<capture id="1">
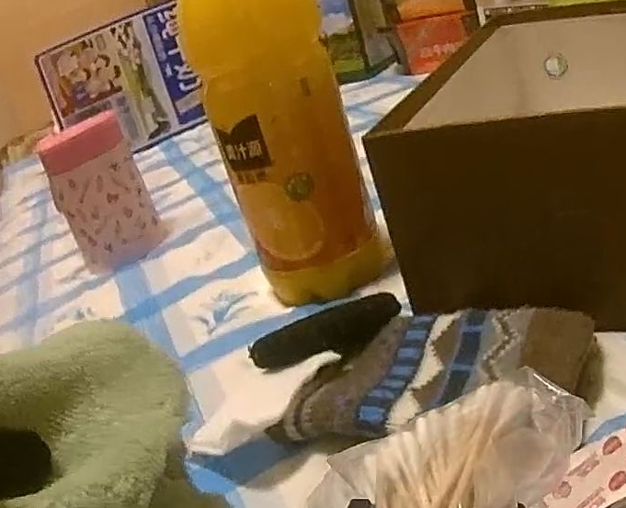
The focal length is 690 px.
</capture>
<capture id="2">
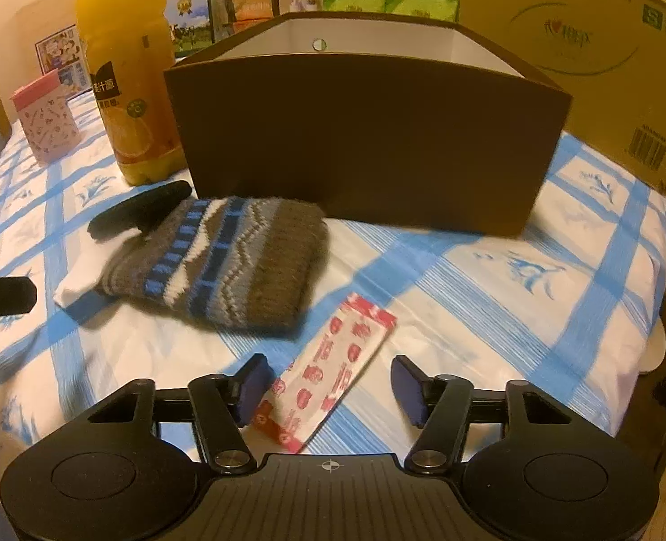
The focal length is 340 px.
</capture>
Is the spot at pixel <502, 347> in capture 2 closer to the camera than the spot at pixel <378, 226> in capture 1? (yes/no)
Yes.
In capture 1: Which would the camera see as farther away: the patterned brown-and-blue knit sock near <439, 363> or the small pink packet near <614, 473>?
The patterned brown-and-blue knit sock.
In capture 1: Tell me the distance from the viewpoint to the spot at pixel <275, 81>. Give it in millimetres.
402mm.
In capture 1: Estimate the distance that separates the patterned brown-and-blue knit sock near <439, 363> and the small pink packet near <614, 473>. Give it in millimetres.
99mm.
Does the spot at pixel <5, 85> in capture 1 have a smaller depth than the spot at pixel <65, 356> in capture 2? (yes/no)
No.
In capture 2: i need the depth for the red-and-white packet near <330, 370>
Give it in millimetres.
159mm.
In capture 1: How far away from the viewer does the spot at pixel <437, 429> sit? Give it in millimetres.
165mm.
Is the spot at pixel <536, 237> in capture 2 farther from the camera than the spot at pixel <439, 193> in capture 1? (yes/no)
No.
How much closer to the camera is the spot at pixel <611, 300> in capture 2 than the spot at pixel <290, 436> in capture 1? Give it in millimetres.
138mm.
